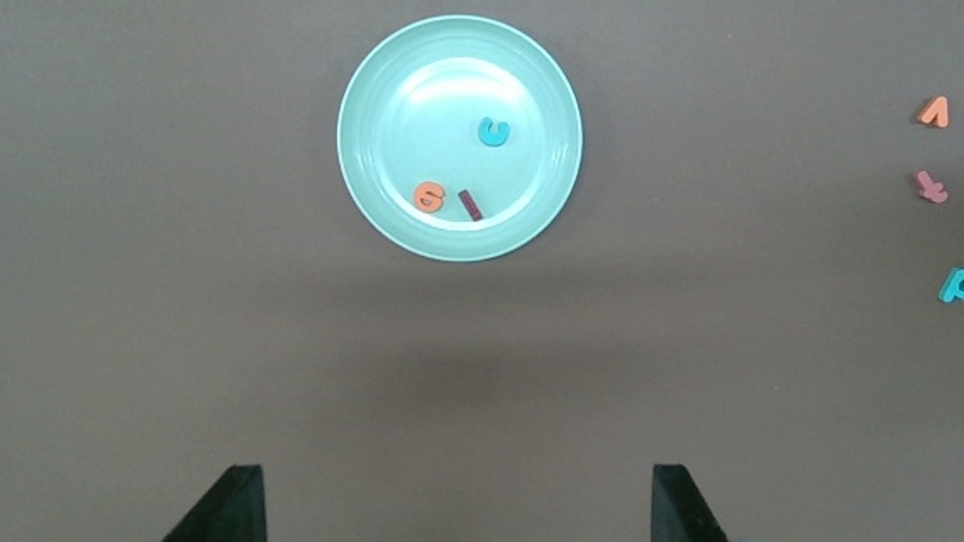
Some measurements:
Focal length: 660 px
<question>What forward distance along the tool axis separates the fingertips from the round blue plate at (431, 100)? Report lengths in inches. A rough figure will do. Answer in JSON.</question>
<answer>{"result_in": 15}</answer>
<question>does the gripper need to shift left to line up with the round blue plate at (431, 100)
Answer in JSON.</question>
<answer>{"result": true}</answer>
